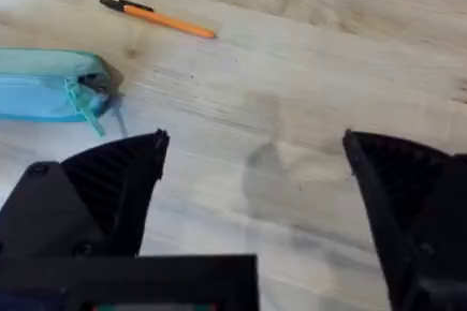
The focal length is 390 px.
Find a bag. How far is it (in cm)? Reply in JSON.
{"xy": [6, 85], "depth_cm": 38.3}
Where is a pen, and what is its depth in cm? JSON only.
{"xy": [157, 17], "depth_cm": 46.2}
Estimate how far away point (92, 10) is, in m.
0.480
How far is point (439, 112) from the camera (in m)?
0.422
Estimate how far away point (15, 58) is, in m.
0.424
